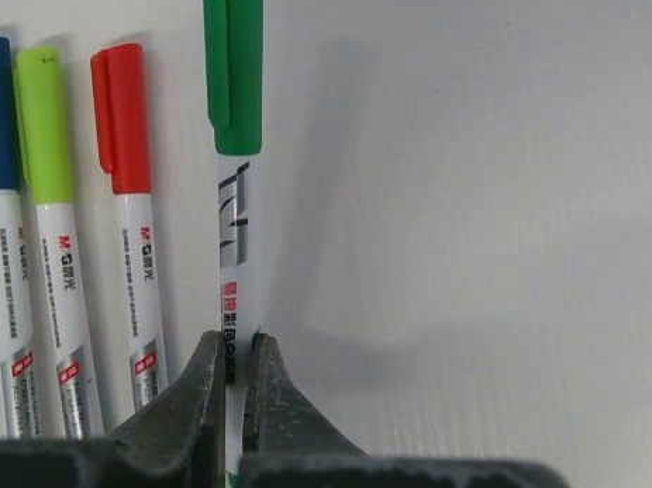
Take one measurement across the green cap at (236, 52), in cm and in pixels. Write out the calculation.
True span ≈ 1.2 cm
Endpoints: (206, 52), (261, 52)
Apparent span = 261 - 206 = 55 px
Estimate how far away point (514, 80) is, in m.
0.161
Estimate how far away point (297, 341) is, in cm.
16.6
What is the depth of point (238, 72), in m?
0.116
